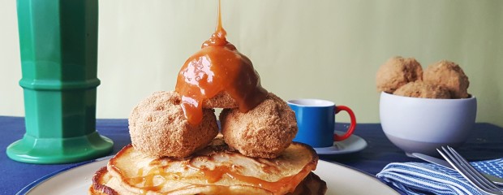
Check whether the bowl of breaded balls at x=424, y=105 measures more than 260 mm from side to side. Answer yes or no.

no

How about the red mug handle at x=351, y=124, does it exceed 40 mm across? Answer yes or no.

no

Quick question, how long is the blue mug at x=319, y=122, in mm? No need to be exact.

83 mm

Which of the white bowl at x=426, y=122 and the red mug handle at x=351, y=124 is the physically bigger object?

the white bowl

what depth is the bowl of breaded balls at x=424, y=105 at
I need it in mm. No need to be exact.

684 mm

